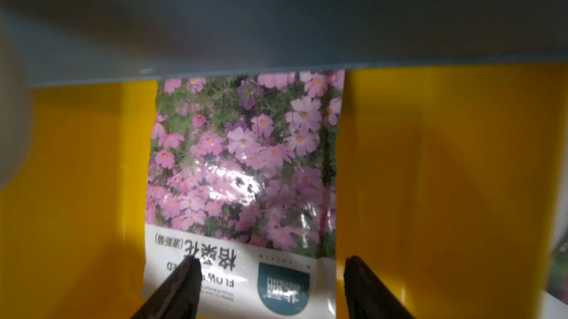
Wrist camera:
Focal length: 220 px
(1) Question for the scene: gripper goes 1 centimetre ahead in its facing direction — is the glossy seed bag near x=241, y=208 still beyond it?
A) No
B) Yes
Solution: B
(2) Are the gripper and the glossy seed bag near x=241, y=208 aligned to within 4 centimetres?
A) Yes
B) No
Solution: A
